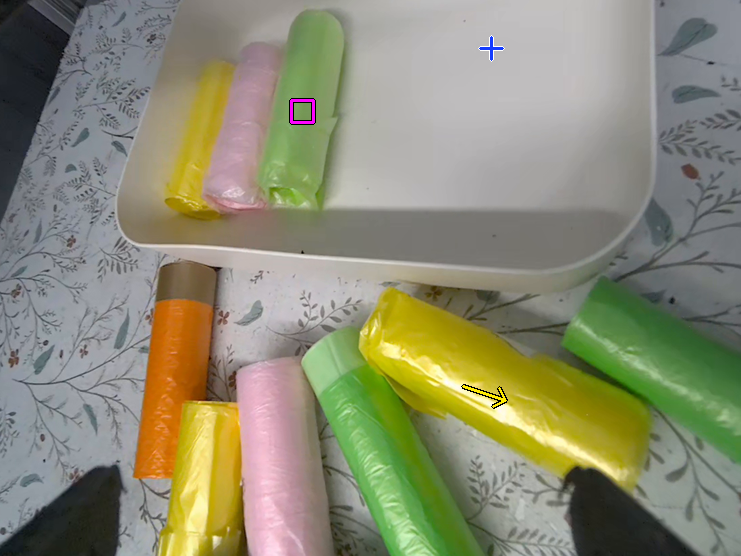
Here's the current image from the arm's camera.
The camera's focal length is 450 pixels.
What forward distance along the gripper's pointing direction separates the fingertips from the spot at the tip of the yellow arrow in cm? approx. 10.7 centimetres
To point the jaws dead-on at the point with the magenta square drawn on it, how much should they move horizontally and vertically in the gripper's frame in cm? 3.8 centimetres to the left, 1.2 centimetres up
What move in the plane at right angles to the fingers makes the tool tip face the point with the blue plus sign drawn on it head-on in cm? 10.5 centimetres to the right, 5.3 centimetres up
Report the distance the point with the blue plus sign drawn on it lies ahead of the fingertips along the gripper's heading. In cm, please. approx. 30.4 centimetres
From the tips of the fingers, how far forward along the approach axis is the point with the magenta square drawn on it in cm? approx. 28.5 centimetres
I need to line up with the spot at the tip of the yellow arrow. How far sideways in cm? 7.7 centimetres to the right
